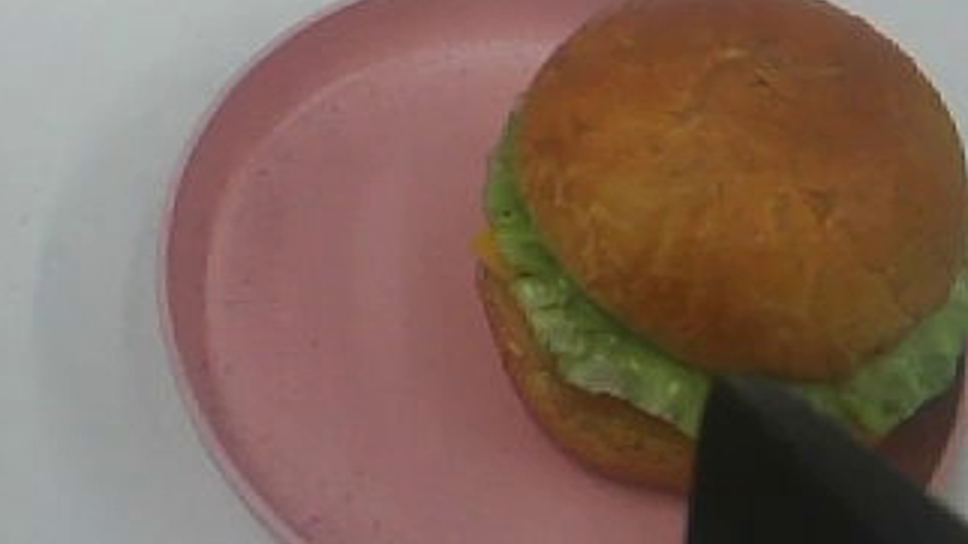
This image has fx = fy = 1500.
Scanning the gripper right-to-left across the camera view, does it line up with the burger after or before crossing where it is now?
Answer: before
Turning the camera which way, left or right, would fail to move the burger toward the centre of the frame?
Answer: left
